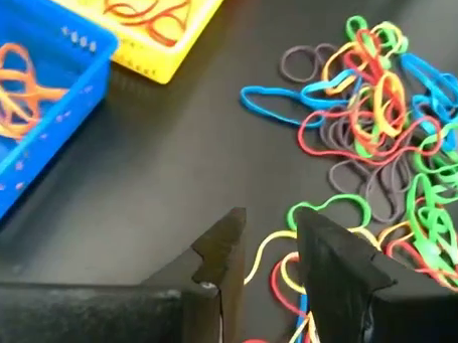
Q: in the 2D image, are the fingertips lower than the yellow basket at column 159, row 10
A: Yes
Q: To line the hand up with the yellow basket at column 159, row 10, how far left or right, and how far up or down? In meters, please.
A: Left by 0.076 m and up by 0.087 m
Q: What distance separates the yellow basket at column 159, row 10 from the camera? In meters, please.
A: Roughly 0.289 m
